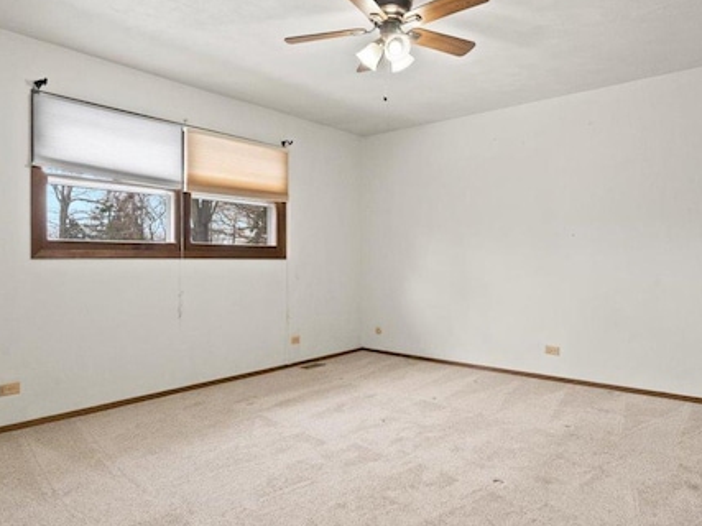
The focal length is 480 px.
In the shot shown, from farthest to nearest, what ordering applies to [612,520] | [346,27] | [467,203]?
[467,203]
[346,27]
[612,520]

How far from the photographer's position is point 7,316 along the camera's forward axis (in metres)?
3.13

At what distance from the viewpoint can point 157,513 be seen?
83.7 inches

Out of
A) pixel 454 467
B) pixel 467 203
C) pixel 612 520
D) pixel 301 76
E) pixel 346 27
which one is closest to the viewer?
pixel 612 520

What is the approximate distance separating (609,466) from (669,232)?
229 centimetres

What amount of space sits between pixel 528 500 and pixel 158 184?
3459mm

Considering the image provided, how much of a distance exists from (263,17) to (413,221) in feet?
10.3

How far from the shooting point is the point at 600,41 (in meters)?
3.48

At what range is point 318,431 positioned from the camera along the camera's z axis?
3206 millimetres

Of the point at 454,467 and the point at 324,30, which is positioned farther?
the point at 324,30

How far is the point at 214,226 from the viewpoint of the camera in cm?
455

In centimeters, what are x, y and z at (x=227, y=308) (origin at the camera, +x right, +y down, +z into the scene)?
(-118, 43, 454)

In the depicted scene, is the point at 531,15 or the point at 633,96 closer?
the point at 531,15

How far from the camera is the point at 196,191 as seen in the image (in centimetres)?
425

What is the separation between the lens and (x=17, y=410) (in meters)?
3.16

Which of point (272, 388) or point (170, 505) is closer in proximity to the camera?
point (170, 505)

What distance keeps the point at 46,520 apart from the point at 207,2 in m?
2.83

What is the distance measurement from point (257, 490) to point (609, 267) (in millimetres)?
3608

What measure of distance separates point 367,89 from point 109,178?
2.32 meters

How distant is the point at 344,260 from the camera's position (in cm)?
592

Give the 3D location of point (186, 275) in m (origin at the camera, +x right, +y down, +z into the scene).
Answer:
(-1.47, 0.11, 4.21)

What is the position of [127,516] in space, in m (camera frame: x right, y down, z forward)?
(-1.01, 1.14, 2.09)

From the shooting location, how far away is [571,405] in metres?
3.87
